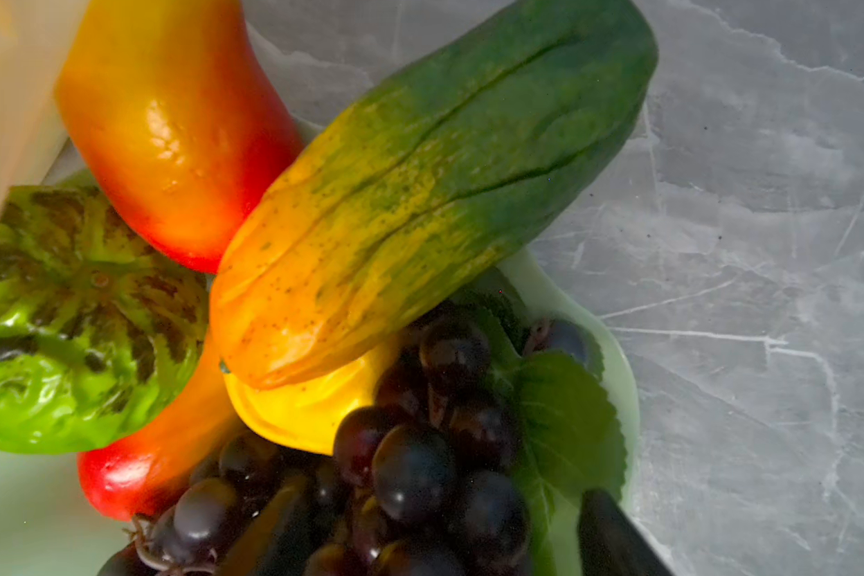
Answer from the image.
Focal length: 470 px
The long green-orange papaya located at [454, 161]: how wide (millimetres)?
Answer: around 45 millimetres
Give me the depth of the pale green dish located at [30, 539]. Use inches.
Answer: around 6.5 inches
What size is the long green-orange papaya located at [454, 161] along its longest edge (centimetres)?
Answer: around 11.9 centimetres
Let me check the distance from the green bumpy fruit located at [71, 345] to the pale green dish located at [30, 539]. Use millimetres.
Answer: around 109 millimetres
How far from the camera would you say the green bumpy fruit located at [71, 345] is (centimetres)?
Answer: around 11.1 centimetres
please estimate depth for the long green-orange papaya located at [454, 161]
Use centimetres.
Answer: around 9.7 centimetres
